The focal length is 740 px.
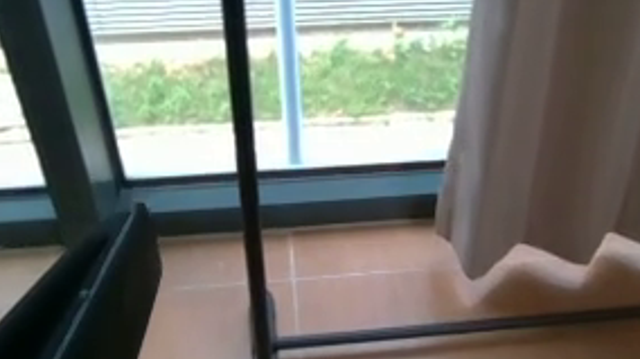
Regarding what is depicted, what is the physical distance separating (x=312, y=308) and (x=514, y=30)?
0.54 meters

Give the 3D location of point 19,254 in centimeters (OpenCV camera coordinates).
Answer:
(-54.1, 13.7, 136.0)

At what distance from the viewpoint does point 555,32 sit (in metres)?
1.04

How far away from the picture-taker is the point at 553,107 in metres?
1.11

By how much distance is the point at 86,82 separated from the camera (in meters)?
1.24

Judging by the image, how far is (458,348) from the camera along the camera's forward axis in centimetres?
113.2

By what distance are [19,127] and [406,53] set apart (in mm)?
673

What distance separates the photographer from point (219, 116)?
134.2cm

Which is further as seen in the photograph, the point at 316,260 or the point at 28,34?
the point at 316,260

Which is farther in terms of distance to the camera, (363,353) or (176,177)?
(176,177)

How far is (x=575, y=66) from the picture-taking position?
1060 millimetres

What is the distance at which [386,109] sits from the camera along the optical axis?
4.446 ft

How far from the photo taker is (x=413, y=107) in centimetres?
135.5

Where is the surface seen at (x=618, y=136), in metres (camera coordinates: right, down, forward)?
(0.461, -0.066, 1.116)

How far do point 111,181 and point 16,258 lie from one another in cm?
22.1

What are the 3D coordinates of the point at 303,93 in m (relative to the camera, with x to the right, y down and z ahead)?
(-0.028, -0.148, 1.329)

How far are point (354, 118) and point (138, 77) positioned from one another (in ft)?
1.25

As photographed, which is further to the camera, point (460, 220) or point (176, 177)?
point (176, 177)

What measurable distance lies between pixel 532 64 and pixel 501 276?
403 mm

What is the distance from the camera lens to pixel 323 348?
1141mm

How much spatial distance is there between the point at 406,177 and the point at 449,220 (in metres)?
0.19
